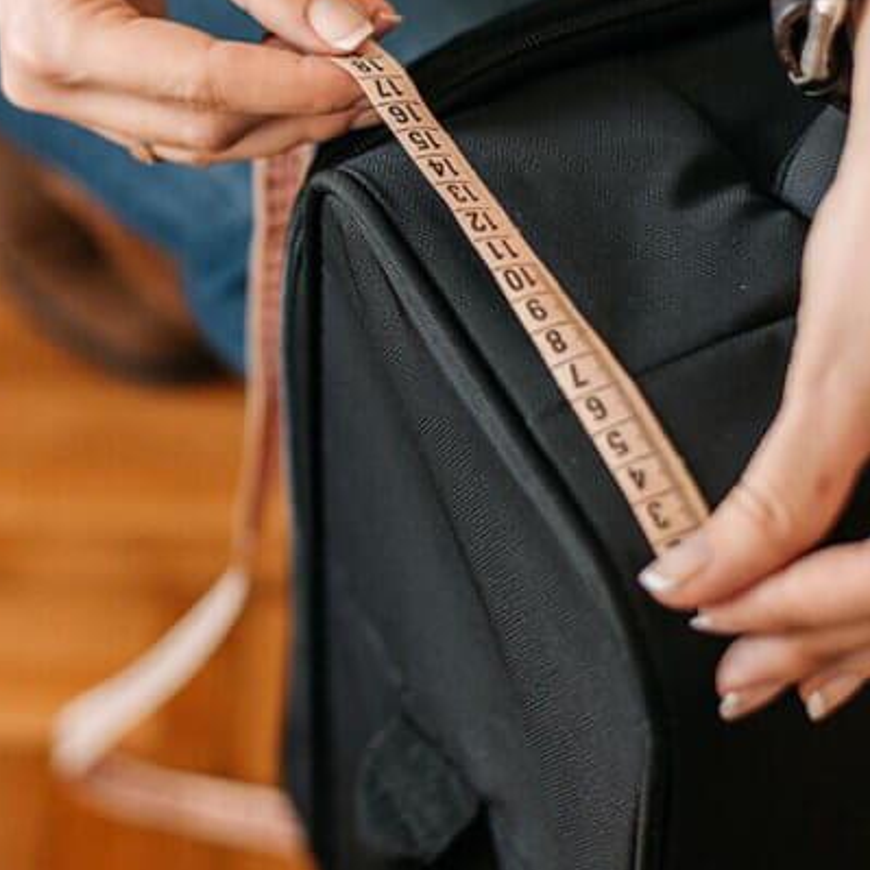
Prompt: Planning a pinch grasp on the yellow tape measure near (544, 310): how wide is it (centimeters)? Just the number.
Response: 1.2

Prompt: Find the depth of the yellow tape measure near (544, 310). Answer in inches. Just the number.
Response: 21.0

